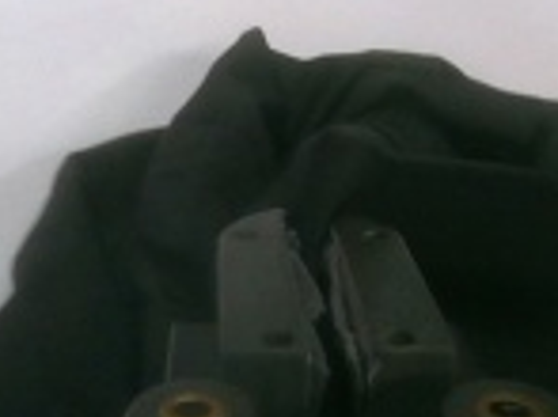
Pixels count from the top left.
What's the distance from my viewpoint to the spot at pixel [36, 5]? 26.0 cm
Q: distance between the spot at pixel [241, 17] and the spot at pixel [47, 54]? 8.1 cm
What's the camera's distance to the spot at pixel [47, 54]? 25.0 cm
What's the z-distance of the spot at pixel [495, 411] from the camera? 7.3 cm
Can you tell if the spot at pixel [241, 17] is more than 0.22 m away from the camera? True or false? True
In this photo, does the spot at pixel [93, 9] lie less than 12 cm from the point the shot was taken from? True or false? False
